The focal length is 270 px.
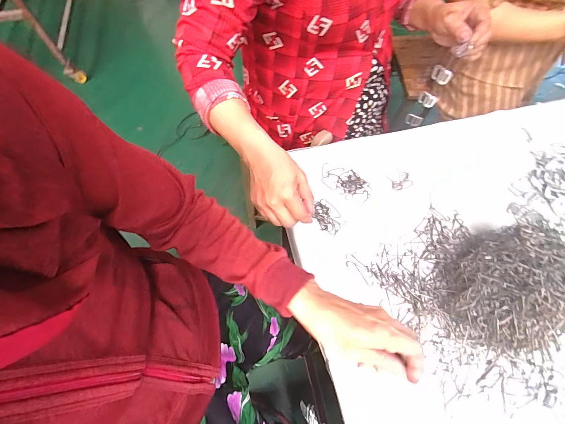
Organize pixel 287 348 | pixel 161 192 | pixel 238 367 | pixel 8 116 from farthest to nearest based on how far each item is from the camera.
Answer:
pixel 287 348, pixel 238 367, pixel 161 192, pixel 8 116

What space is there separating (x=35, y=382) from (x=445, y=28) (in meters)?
0.687

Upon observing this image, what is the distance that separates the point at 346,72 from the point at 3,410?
0.604 m

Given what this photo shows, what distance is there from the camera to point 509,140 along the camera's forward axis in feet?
1.851

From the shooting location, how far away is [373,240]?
459 mm

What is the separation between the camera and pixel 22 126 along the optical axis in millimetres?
163

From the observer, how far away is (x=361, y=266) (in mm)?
439

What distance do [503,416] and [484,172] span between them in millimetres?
397

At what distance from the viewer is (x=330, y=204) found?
1.605ft

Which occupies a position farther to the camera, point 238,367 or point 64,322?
point 238,367

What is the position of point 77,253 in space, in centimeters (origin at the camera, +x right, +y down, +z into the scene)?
(-14.3, 2.9, 19.1)

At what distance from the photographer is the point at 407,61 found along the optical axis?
0.985 meters

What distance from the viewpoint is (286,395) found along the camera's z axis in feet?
3.320

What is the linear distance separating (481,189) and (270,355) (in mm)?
545

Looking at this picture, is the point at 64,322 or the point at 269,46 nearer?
the point at 64,322

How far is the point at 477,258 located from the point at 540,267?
6.5 cm

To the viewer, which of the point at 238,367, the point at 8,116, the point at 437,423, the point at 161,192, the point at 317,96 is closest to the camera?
the point at 8,116

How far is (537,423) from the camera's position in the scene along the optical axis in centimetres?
34.6

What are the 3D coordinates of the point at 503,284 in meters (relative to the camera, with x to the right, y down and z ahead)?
(0.280, 0.092, 0.346)

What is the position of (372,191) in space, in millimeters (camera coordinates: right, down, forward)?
(166, -37, 504)

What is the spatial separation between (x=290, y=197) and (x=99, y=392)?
25.3cm

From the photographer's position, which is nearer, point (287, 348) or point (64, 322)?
point (64, 322)

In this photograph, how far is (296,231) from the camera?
1.550 feet
